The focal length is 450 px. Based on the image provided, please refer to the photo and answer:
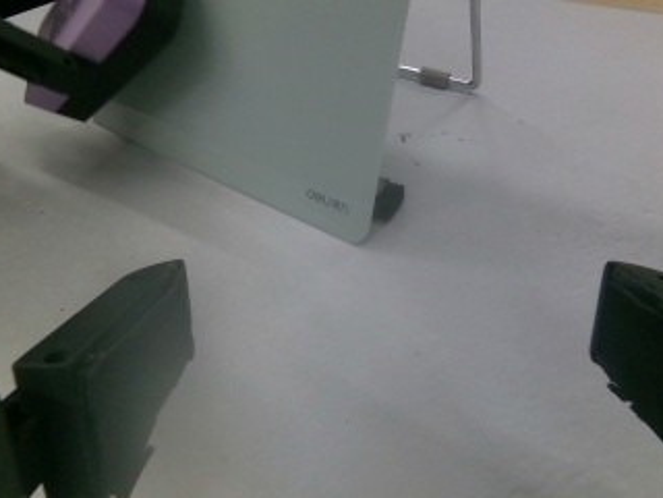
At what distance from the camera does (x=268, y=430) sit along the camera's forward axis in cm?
13.8

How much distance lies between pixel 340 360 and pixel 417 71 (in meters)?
0.200

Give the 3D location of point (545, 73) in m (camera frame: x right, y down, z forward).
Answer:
(0.133, -0.109, 0.272)

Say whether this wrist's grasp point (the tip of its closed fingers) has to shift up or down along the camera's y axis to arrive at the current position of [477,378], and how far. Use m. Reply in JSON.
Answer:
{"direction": "down", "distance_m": 0.034}

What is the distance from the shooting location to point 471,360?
14.5cm

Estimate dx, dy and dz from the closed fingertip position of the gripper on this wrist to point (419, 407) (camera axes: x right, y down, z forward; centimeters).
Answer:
(1.4, 4.2, 2.4)

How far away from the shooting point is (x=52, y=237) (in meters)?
0.214

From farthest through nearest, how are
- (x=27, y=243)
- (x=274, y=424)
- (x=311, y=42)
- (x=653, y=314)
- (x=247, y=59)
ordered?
(x=27, y=243) → (x=247, y=59) → (x=311, y=42) → (x=274, y=424) → (x=653, y=314)

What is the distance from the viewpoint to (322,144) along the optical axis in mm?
181

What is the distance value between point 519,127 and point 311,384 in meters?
0.175

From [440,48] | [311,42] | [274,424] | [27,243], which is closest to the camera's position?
[274,424]

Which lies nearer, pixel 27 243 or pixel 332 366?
pixel 332 366

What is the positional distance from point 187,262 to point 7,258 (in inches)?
3.44

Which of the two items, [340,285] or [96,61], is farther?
[96,61]

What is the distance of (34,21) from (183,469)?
48.9 centimetres

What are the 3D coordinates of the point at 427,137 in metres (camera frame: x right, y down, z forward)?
(0.051, -0.059, 0.237)

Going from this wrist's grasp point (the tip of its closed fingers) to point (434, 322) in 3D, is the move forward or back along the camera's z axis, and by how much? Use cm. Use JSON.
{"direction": "forward", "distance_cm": 4.5}

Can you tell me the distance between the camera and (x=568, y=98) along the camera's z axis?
250mm

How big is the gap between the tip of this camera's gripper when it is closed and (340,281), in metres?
0.064

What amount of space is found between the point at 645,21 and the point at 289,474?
1.246 ft

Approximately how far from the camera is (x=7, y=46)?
182 millimetres

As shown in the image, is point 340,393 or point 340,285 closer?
point 340,393

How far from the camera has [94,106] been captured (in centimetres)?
21.0

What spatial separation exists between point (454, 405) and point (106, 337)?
0.104 meters

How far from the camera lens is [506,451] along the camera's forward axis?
0.124 metres

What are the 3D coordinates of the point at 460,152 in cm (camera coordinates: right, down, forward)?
(6.5, -4.8, 22.4)

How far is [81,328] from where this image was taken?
6.7cm
